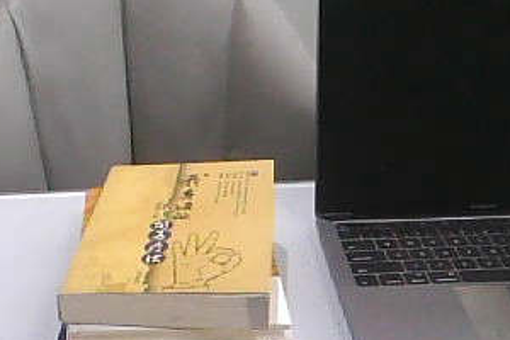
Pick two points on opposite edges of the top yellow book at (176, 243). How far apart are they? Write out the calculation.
Physical size: about 14.3 cm
Endpoints: (80, 243), (271, 243)
Size in the image = 271 - 80 = 191 px
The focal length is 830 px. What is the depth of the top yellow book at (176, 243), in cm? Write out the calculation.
Depth = focal length * physical size / size in the image = 830 * 14.3 / 191 = 62.1 cm
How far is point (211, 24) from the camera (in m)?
1.058
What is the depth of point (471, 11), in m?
0.694
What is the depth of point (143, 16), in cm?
107.5
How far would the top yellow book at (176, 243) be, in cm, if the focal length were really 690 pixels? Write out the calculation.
Depth = focal length * physical size / size in the image = 690 * 14.3 / 191 = 51.7 cm
